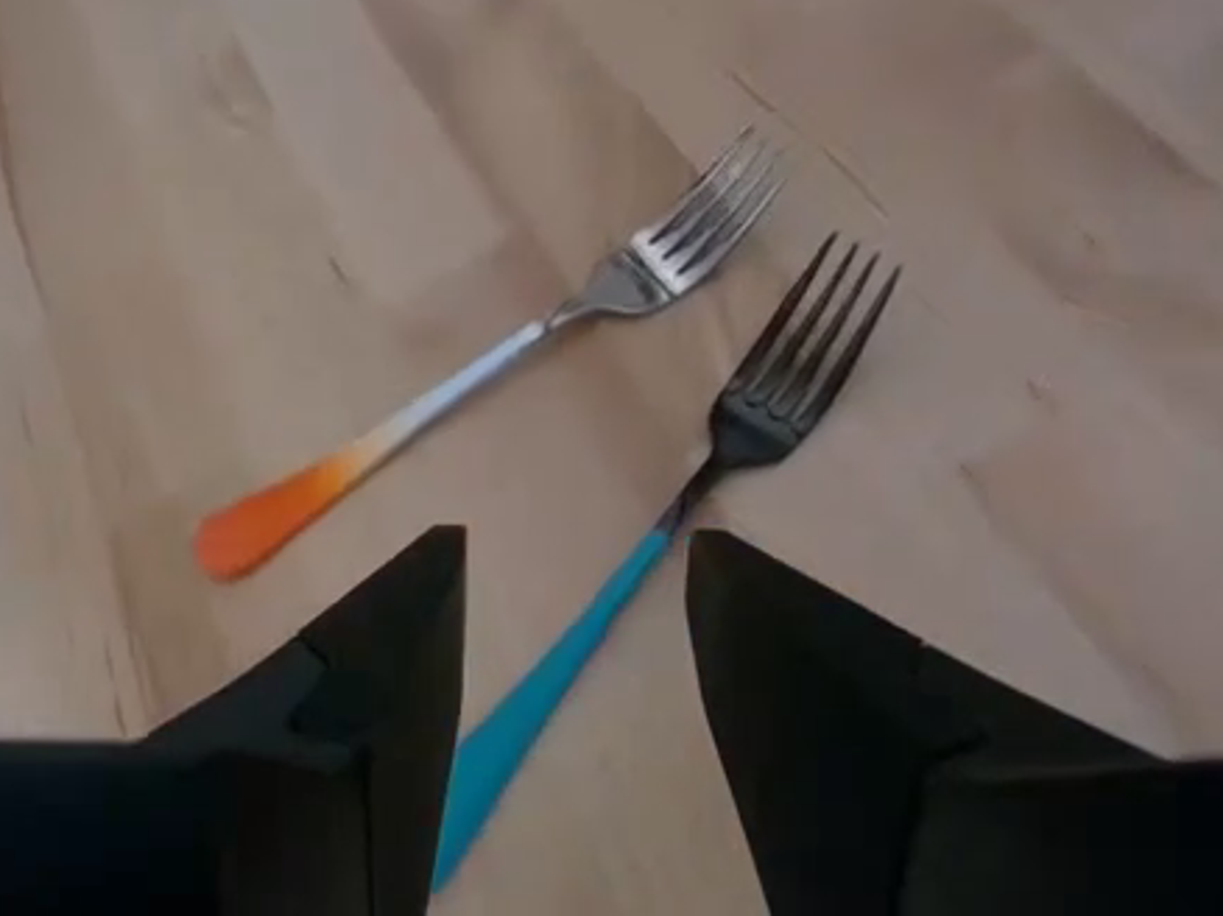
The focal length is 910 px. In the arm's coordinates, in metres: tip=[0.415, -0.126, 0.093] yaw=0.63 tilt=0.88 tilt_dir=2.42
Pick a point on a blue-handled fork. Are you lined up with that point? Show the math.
Blue-handled fork: pixel (596, 624)
Spot straight below the gripper: (676, 720)
Error right in the picture: about -0.015 m
Error up in the picture: about 0.020 m
Picture right, in the arm's axes = (cos(yaw), sin(yaw)) = (cos(0.63), sin(0.63)) = (0.808, 0.589)
Picture up, in the arm's axes = (-sin(yaw), cos(yaw)) = (-0.589, 0.808)
Move = error right * picture right + error up * picture up = -0.015 * (0.808, 0.589) + 0.020 * (-0.589, 0.808) = (-0.024, 0.007) m
Target = tip + move = (0.415, -0.126) + (-0.024, 0.007) = (0.391, -0.119) m
Distance to move = sqrt((-0.024)^2 + 0.007^2) = 0.025 m
Lined up (within 0.02 m)? 0.025 >= 0.02, so no
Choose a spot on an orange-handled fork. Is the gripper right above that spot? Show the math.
Orange-handled fork: pixel (428, 411)
Spot straight below the gripper: (676, 720)
Error right in the picture: about -0.054 m
Error up in the picture: about 0.075 m
Picture right, in the arm's axes = (cos(yaw), sin(yaw)) = (cos(0.63), sin(0.63)) = (0.808, 0.589)
Picture up, in the arm's axes = (-sin(yaw), cos(yaw)) = (-0.589, 0.808)
Move = error right * picture right + error up * picture up = -0.054 * (0.808, 0.589) + 0.075 * (-0.589, 0.808) = (-0.088, 0.029) m
Target = tip + move = (0.415, -0.126) + (-0.088, 0.029) = (0.327, -0.097) m
Distance to move = sqrt((-0.088)^2 + 0.029^2) = 0.093 m
Lined up (within 0.02 m)? 0.093 >= 0.02, so no
